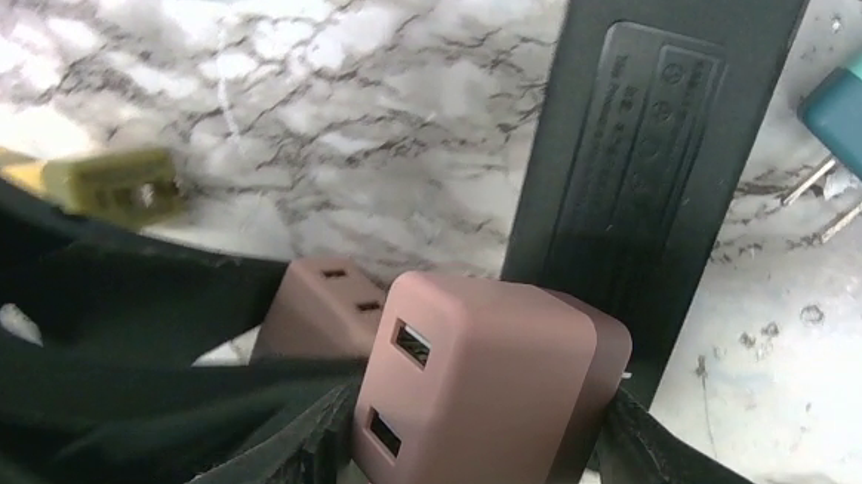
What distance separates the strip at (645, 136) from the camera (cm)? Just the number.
14.5
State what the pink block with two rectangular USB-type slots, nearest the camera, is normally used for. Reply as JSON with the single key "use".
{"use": "charging electronic devices"}
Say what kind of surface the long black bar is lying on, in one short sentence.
The long black bar is lying on a white and grey marble-patterned surface.
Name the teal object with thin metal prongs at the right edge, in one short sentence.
It is a plug.
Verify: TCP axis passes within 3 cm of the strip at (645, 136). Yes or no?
No.
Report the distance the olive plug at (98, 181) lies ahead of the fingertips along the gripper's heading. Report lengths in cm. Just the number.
8.8
